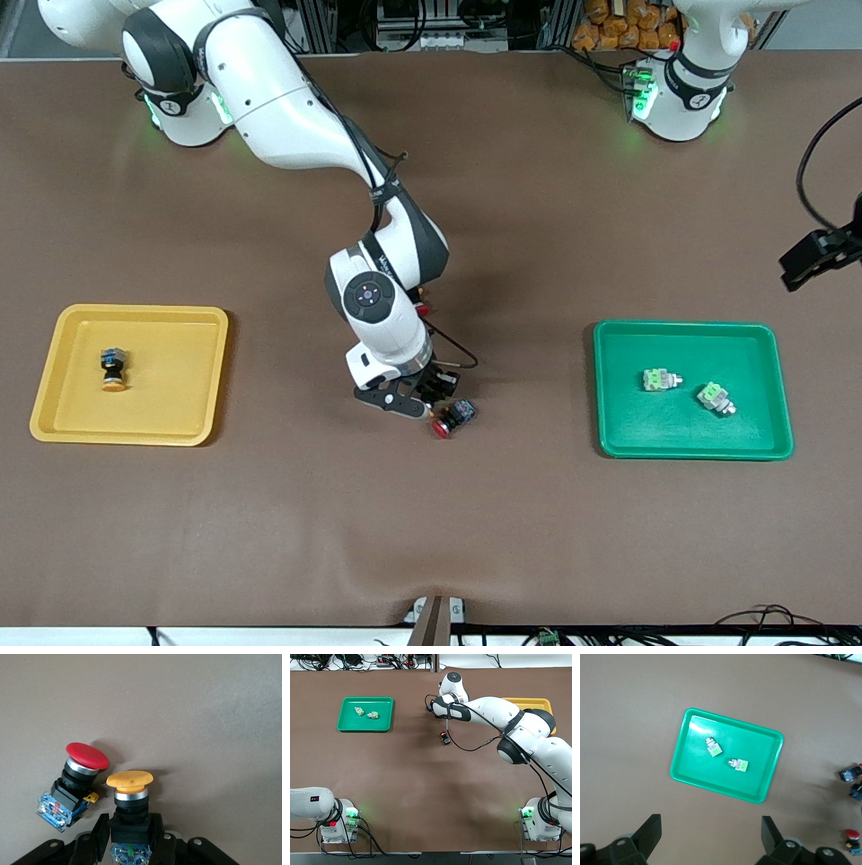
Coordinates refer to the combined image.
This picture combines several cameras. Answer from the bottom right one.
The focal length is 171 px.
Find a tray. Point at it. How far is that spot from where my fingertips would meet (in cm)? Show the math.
Where the fingertips would meet: pixel (711, 826), depth ≈ 16.4 cm
Tray: pixel (694, 768), depth ≈ 60.3 cm
Forward = object depth - fingertip depth = 60.3 - 16.4 = 43.9 cm
Right of the fingertips ≈ -8.7 cm
Down from the fingertips ≈ -3.7 cm
Total distance = sqrt(forward^2 + right^2 + down^2) = sqrt(43.9^2 + (-8.7)^2 + (-3.7)^2) = 44.9 cm
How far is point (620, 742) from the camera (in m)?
0.604
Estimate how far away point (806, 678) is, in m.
0.555
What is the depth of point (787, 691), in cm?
56.2
